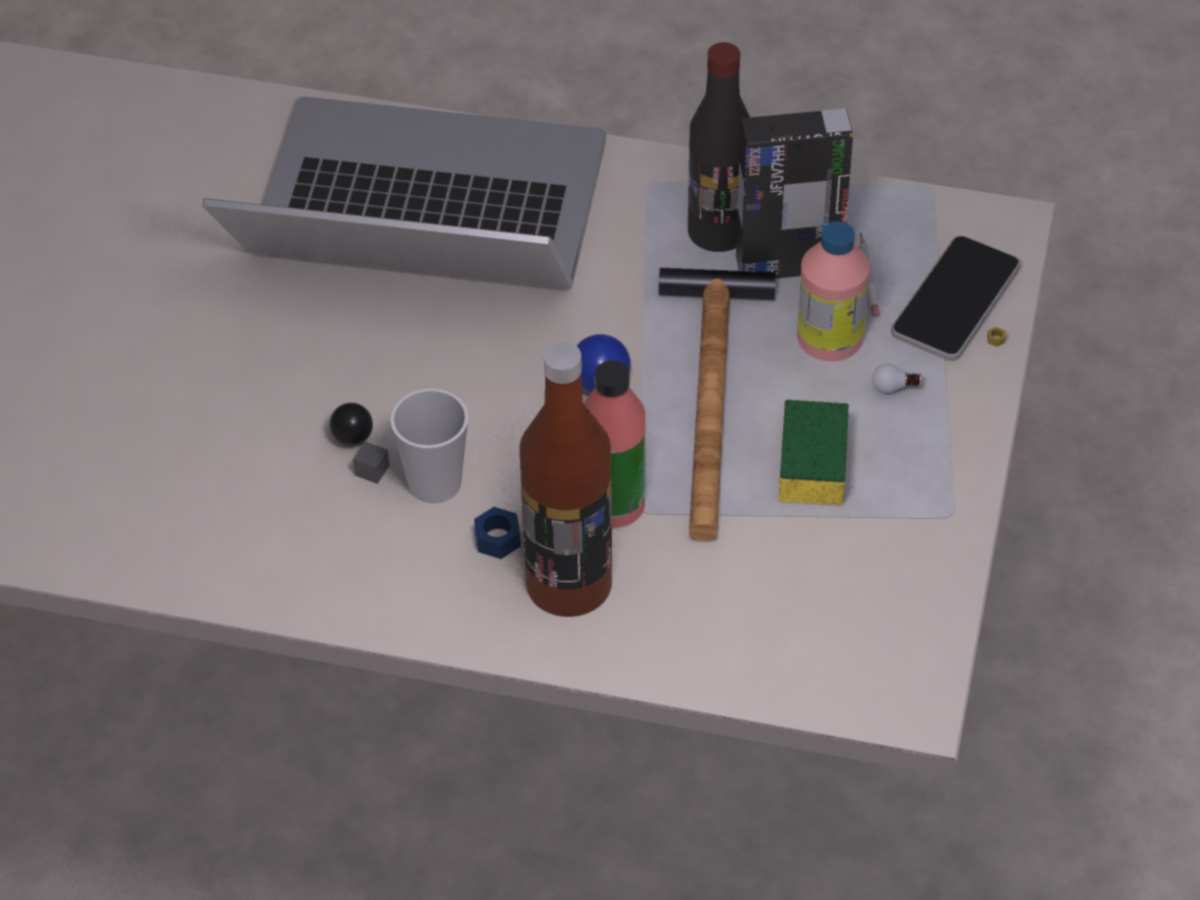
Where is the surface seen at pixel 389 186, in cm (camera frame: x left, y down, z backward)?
(20.6, -25.8, -284.9)

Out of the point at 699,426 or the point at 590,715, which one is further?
the point at 590,715

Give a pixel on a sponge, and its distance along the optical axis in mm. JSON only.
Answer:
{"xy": [814, 452], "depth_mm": 2593}

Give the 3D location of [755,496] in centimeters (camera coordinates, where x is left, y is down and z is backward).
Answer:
(-14.0, 4.2, -261.2)

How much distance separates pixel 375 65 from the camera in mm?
3894

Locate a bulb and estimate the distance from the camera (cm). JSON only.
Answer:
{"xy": [893, 378], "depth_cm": 266.9}

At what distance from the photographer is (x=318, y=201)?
2.837m

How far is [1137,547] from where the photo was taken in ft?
11.043

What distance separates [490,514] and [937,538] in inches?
15.64

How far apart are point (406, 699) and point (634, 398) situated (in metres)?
0.846

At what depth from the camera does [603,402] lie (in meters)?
2.483

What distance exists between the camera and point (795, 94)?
3.851 meters

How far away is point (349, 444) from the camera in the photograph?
2.639m

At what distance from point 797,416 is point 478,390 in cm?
30.2

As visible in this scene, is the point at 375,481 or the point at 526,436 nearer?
the point at 526,436

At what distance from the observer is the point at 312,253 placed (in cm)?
276.6

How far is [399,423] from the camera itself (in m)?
2.577

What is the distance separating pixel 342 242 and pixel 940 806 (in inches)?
37.48

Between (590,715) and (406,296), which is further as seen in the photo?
(590,715)
